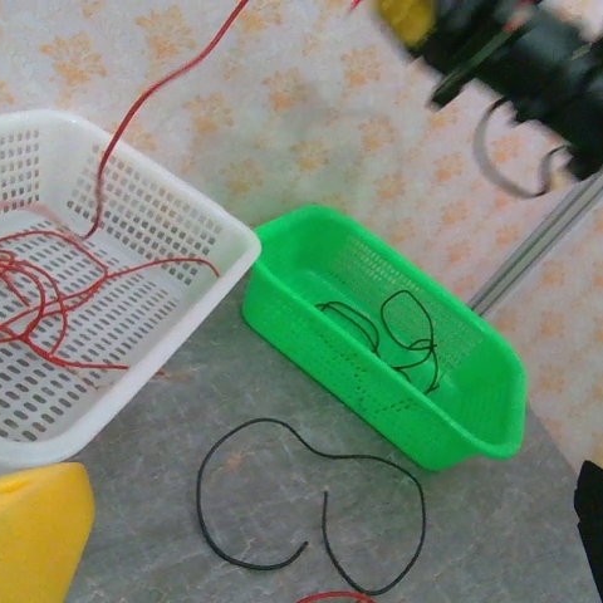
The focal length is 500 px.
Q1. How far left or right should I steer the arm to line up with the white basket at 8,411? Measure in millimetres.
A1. left by 239 millimetres

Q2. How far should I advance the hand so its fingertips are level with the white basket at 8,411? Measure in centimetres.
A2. 21.9 centimetres

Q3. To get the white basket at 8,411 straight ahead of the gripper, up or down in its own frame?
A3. down

